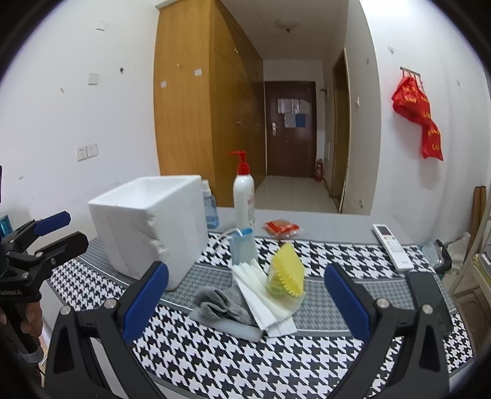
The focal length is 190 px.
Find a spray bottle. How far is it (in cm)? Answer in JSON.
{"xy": [244, 182], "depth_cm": 40.4}
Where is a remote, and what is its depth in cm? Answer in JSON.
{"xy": [398, 255], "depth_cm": 29.6}
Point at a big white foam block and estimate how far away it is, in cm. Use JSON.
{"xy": [149, 219], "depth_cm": 23.2}
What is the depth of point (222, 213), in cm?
58.2
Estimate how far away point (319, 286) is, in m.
0.287
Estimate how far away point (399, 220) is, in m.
1.124
